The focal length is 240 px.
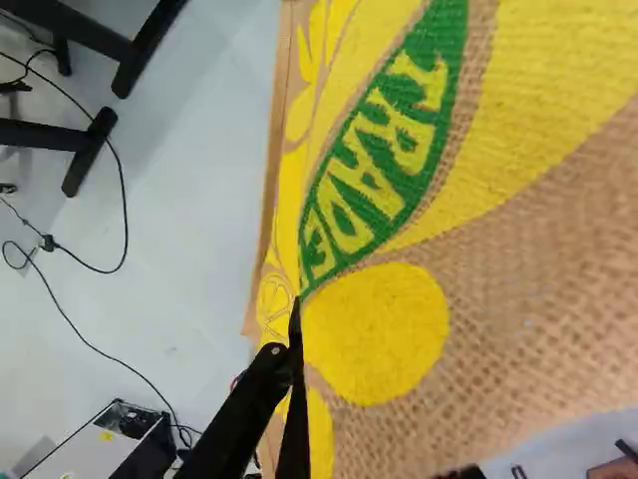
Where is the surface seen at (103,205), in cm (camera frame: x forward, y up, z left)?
(125.1, 24.1, 120.5)

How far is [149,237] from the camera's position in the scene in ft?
4.069

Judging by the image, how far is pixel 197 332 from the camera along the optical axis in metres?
1.327

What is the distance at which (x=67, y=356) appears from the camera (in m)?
1.589

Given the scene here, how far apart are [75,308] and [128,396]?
67.7 centimetres

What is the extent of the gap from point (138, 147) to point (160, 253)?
53.4 cm

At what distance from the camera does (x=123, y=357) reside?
4.880ft

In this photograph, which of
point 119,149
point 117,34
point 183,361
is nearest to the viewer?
point 117,34

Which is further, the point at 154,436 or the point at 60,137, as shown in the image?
the point at 154,436

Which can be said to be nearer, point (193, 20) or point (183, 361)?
point (193, 20)

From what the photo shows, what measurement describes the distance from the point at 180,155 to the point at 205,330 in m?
0.917

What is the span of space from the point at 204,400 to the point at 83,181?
1426 mm

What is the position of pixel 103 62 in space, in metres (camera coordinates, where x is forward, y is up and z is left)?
(1.072, 0.888, 1.063)

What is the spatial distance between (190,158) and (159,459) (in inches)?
75.11

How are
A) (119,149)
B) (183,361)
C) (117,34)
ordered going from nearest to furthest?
(117,34) → (119,149) → (183,361)

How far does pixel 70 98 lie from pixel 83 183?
0.417 m

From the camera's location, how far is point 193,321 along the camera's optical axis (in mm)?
1314

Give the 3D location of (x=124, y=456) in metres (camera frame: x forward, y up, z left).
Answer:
(1.303, -1.181, 1.166)

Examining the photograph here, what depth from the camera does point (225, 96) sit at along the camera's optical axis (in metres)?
1.004

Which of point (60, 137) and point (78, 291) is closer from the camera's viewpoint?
point (60, 137)

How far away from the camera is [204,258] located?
1.206 metres

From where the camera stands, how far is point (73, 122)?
3.787 feet

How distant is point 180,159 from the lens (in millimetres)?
1108
